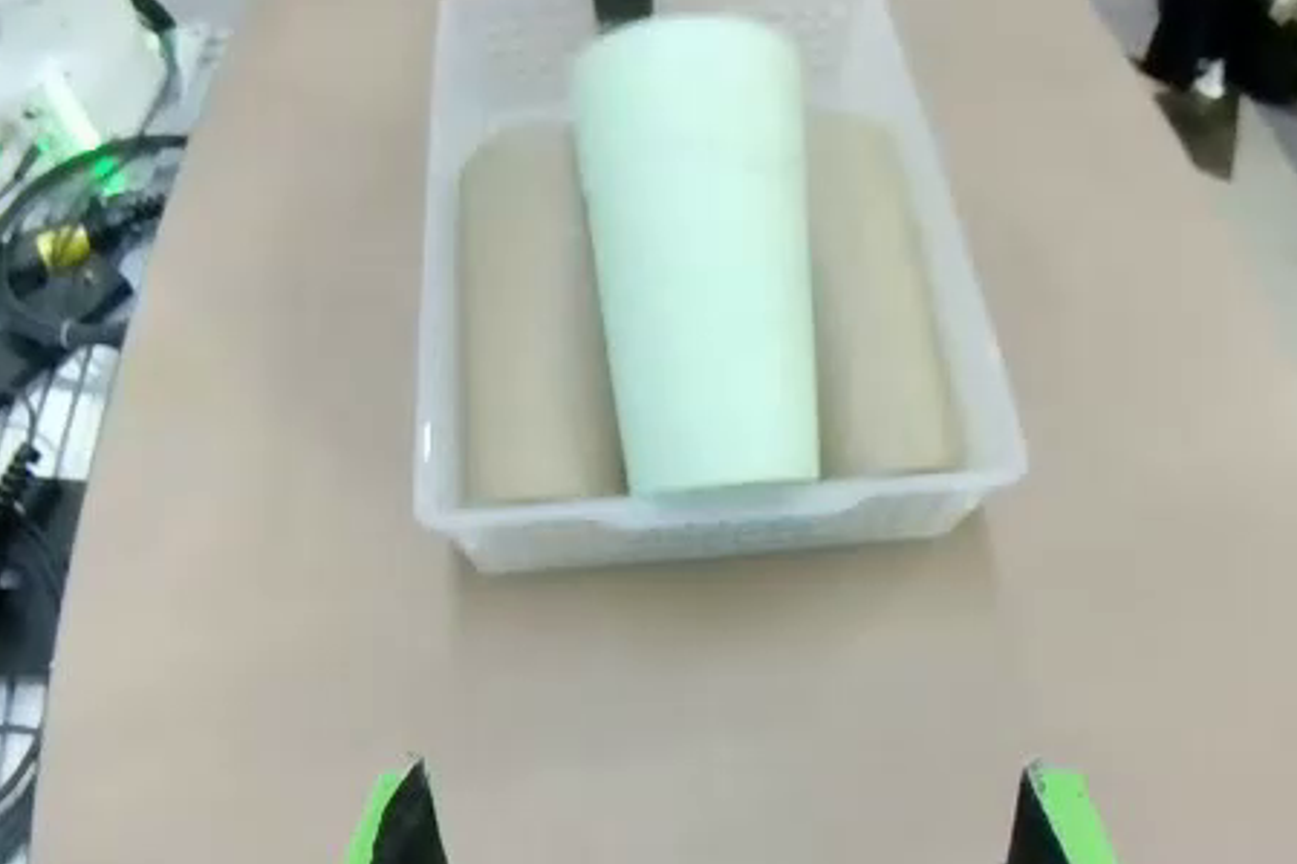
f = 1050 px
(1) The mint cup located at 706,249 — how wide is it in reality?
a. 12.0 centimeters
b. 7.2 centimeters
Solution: b.
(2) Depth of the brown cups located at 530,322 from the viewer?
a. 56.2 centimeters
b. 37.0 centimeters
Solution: b.
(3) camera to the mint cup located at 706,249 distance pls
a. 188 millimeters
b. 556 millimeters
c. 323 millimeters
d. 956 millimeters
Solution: c.
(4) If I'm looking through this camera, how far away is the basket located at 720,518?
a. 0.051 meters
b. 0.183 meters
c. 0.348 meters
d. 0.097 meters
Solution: c.
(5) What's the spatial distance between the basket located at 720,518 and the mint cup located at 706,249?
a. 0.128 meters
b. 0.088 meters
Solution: b.
